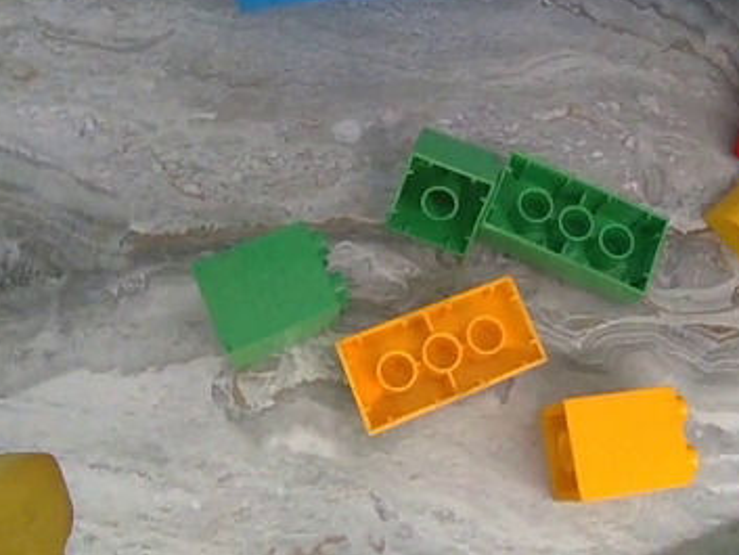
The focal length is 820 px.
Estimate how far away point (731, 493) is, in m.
0.293
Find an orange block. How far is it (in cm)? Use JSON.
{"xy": [455, 348], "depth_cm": 27.5}
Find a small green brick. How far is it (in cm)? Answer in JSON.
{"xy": [273, 296], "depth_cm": 25.9}
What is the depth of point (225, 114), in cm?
31.1
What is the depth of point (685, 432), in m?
0.298
